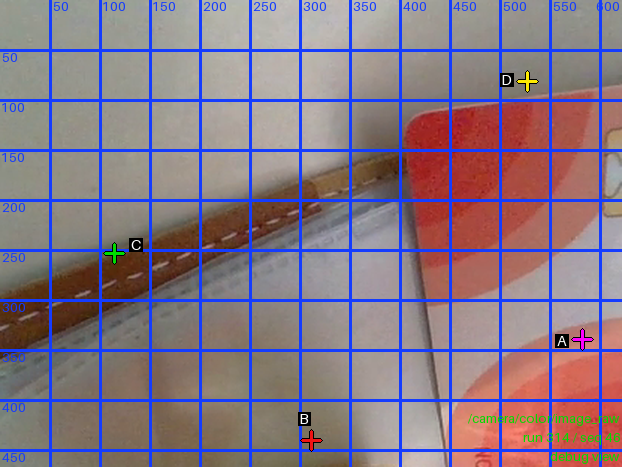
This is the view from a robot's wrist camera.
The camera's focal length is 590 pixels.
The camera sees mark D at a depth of 8.9 centimeters.
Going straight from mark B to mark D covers 6.2 centimeters.
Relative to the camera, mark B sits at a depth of 8.3 centimeters.
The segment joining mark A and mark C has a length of 6.4 centimeters.
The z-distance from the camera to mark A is 8.1 centimeters.
